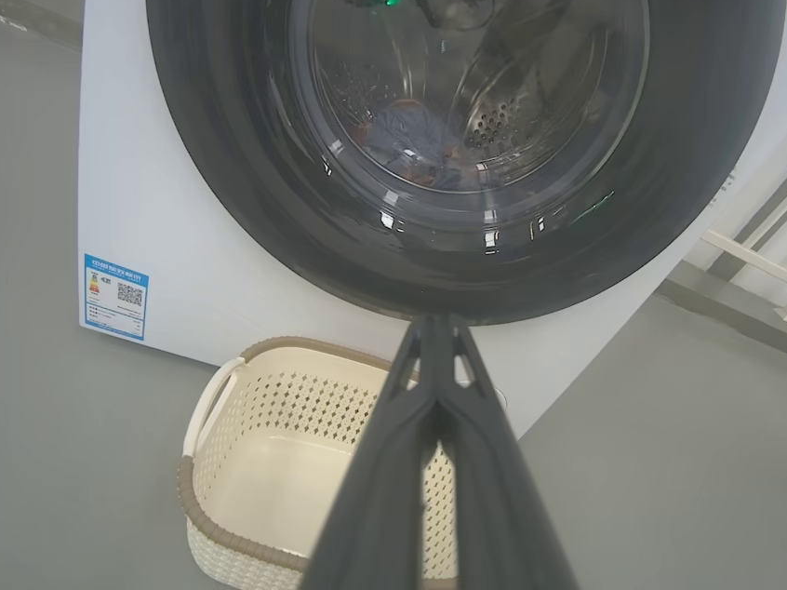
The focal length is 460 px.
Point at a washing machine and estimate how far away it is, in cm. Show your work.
Location: (313, 183)
Edges: (79, 177), (744, 177)
Size in pixels = 744 - 79 = 665 px
Physical size ≈ 64.1 cm
Distance = focal length · physical size / size in pixels = 460 · 64.1 / 665 = 44.3 cm
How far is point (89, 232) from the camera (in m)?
0.457
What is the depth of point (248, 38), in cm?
34.7
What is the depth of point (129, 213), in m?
0.445
